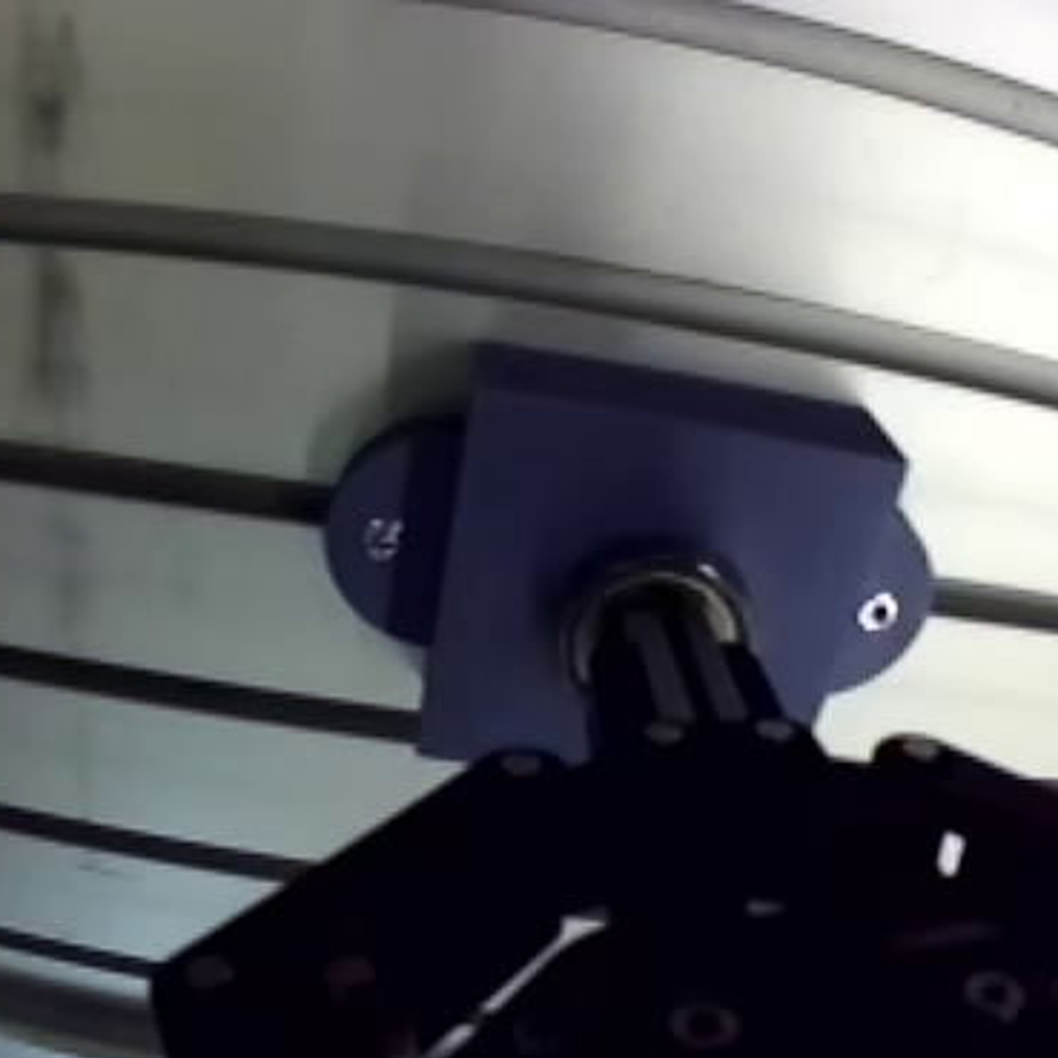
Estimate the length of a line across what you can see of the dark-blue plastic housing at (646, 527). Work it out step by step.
True size ≈ 10.5 cm
Edge pixels: (337, 586), (903, 480)
Apparent size = √((903 - 337)² + (586 - 480)²) = 576 px
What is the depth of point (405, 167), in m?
0.179
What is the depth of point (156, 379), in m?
0.198
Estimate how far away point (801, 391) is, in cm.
19.5
